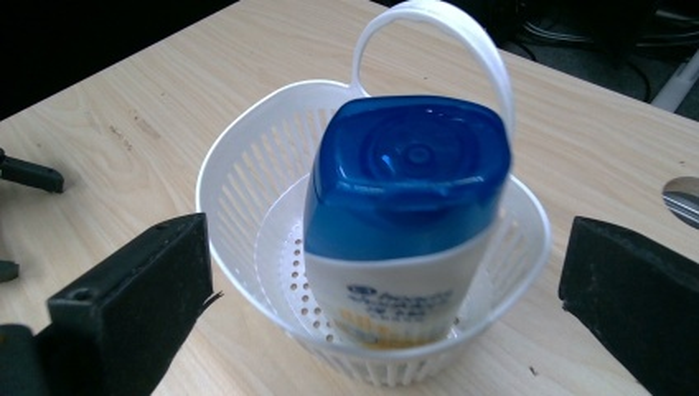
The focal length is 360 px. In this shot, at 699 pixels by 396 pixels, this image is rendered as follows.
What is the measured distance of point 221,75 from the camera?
1.258 feet

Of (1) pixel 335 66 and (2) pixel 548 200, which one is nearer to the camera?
(2) pixel 548 200

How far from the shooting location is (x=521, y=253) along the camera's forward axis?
0.521 feet

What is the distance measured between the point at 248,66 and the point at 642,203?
0.375 metres

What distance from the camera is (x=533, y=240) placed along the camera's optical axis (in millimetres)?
149

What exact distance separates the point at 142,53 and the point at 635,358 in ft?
1.672

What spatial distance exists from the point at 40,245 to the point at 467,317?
0.322 meters

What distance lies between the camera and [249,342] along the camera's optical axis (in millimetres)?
222

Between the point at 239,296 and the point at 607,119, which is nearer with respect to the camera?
the point at 239,296

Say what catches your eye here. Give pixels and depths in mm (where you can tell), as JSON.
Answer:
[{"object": "white basket", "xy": [248, 165], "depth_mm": 202}, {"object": "blue-capped bottle", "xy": [404, 215]}]

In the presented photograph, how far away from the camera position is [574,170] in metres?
0.271

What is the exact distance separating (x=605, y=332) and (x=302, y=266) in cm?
18.6

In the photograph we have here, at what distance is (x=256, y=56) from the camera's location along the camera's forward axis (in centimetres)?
39.8

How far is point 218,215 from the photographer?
0.567 feet

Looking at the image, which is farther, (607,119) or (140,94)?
(140,94)

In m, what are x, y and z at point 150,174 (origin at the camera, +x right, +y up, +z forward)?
(-0.171, 0.022, 0.310)

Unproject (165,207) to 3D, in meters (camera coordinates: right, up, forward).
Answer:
(-0.147, -0.006, 0.287)

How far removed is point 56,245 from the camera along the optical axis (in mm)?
279
